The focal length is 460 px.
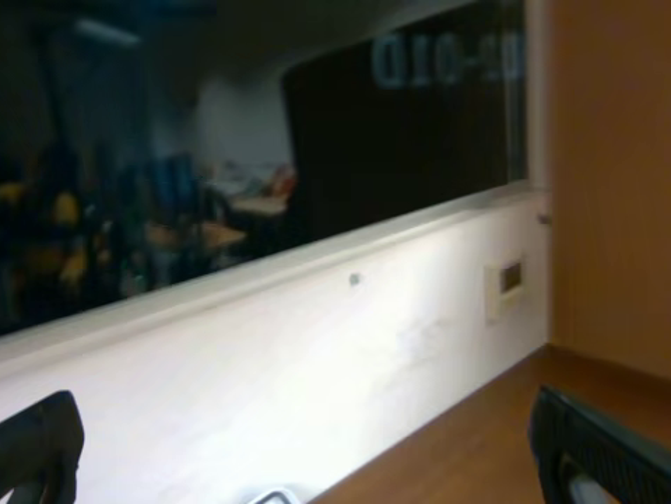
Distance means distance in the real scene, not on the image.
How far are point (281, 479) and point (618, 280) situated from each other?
789 millimetres

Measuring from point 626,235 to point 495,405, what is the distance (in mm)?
432

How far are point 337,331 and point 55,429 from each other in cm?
63.0

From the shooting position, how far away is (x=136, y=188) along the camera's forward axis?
1.799 feet

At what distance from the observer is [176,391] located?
554 mm

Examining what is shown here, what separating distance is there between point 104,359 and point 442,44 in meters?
0.770

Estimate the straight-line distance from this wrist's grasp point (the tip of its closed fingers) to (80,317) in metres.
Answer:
0.497

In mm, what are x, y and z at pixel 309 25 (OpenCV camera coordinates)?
(-39, -336, 673)

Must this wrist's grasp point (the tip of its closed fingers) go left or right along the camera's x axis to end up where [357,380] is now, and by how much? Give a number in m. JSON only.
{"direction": "right", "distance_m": 0.041}

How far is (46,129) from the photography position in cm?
48.2

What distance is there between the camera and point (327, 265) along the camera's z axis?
67.5 centimetres

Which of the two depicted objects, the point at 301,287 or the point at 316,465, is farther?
the point at 316,465

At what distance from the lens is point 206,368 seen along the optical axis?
1.885 feet

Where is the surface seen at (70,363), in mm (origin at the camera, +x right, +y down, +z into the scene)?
(-289, 121, 475)

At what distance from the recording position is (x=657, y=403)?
86.8 cm

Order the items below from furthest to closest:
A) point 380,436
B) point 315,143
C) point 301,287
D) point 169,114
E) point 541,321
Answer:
point 541,321 → point 380,436 → point 315,143 → point 301,287 → point 169,114

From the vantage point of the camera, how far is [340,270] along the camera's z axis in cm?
69.3

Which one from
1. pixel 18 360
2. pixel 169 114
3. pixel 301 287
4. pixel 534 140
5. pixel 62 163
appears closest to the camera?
pixel 18 360

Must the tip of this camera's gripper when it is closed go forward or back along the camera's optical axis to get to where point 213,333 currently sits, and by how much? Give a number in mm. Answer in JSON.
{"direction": "forward", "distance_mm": 480}

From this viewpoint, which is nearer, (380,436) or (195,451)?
(195,451)

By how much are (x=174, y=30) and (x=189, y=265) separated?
29.9cm

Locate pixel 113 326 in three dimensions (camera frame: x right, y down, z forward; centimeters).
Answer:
(-25.1, 8.5, 49.8)

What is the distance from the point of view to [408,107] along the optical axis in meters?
0.819

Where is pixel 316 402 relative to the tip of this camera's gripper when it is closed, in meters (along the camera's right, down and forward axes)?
(-0.023, 0.197, 0.602)

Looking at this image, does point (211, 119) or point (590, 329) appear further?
point (590, 329)

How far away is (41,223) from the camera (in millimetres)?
489

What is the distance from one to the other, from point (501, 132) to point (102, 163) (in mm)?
807
